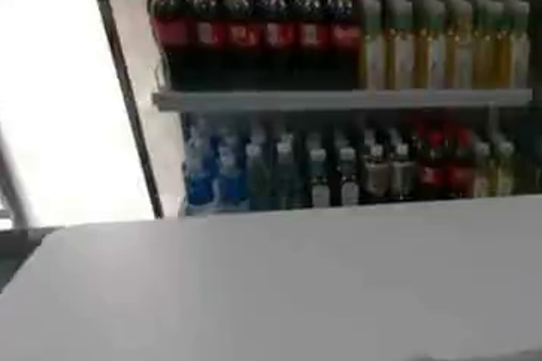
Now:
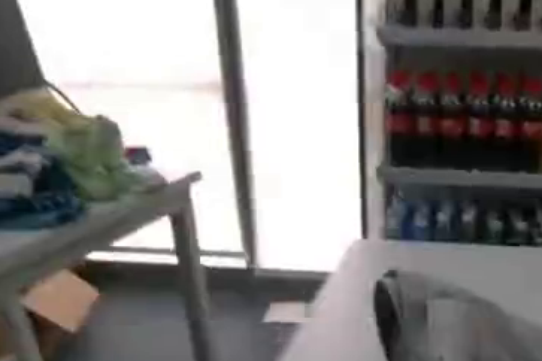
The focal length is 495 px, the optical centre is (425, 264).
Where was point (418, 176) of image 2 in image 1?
[211, 102]
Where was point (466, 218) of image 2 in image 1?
[282, 149]
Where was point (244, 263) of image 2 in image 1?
[8, 224]
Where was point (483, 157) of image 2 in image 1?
[289, 73]
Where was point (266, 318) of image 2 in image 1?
hidden
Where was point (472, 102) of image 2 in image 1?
[267, 2]
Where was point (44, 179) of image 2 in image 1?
out of view
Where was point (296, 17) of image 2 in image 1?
out of view
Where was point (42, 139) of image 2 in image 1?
out of view
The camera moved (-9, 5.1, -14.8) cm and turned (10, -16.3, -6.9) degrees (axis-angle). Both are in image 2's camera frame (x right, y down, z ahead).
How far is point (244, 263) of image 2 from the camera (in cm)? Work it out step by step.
Same point in image 1: (8, 224)
Lens distortion: too large to triangulate
Depth ≈ 218.3 cm
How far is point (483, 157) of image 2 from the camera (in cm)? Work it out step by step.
Same point in image 1: (289, 73)
Lens distortion: small
Corrected for the turn = (289, 73) rotated by (-10, 16.3, 6.9) degrees = (453, 166)
Shift in x = 453 − 483 = -30 px
Pixels from centre = 453 − 425 = 28 px
Depth = (focal length × move right − pixels from centre × move ahead) / shift = (495 × (-9) − 28 × (-14.8)) / (-30) = (-4455 − (-414.4)) / (-30) = -4040.6 / (-30) = 134.7 cm
